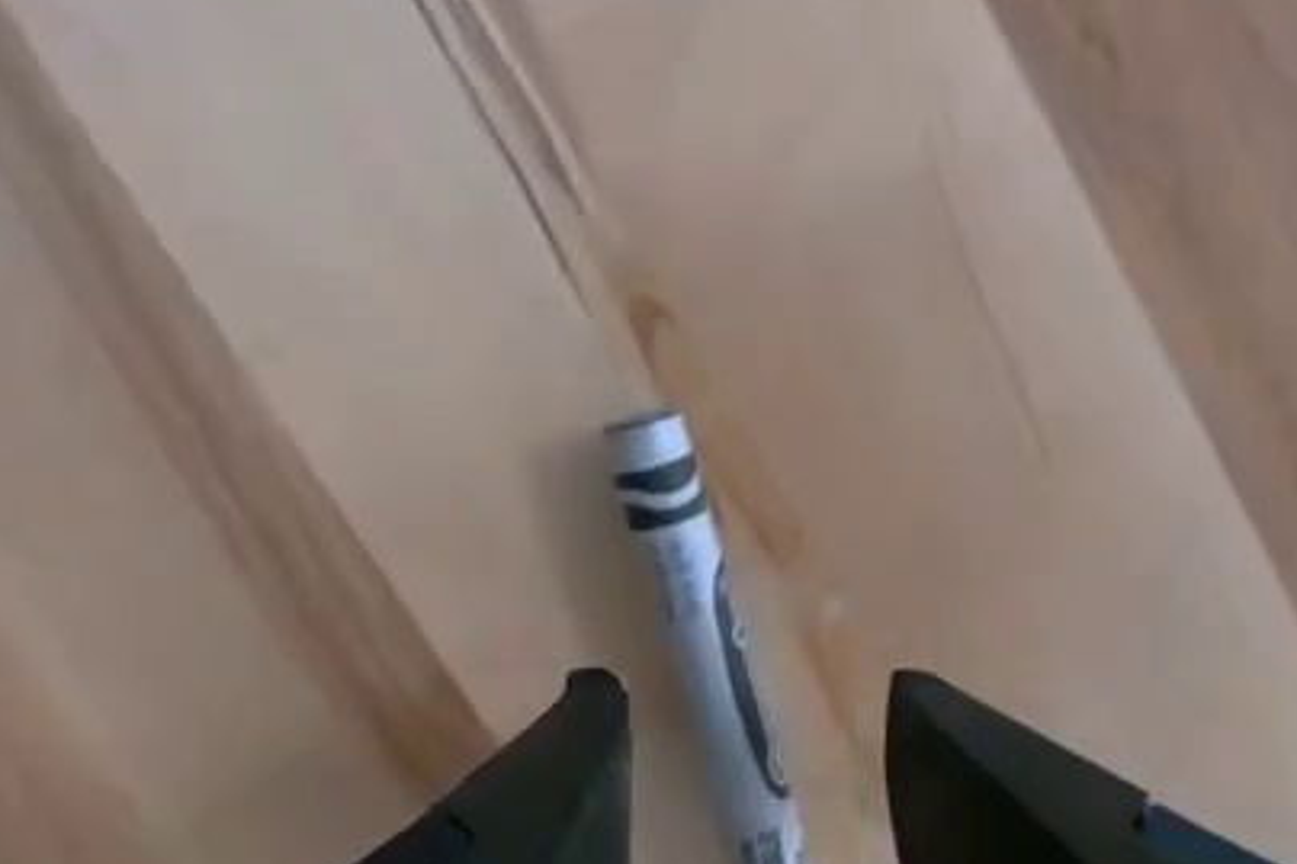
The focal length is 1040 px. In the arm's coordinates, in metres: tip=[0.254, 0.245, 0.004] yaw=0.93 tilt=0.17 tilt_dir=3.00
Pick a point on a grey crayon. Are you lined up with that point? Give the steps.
Grey crayon: at (730, 682)
Spot straight below the gripper: (774, 679)
Error right in the image ≈ -0.005 m
Error up in the image ≈ 0.000 m
Image right, in the arm's axes = (cos(yaw), sin(yaw)) = (cos(0.93), sin(0.93)) = (0.598, 0.802)
Image up, in the arm's axes = (-sin(yaw), cos(yaw)) = (-0.802, 0.598)
Move = error right × image right + error up × image up = -0.005 × (0.598, 0.802) + 0.000 × (-0.802, 0.598) = (-0.003, -0.004) m
Target = tip + move = (0.254, 0.245) + (-0.003, -0.004) = (0.251, 0.241) m
Length of the move = √((-0.003)² + (-0.004)²) = 0.005 m
Lined up (within 0.02 m)? 0.005 < 0.02, so yes
